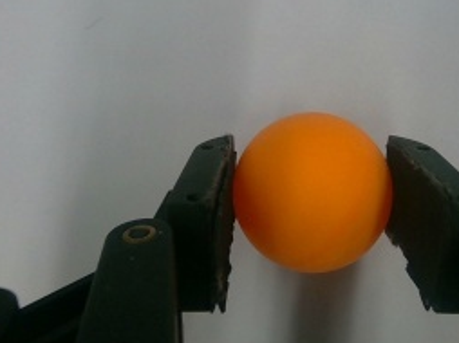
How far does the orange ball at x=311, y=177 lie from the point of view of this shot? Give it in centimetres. I'd say 7.4 centimetres.
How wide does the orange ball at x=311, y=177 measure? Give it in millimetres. 33 millimetres
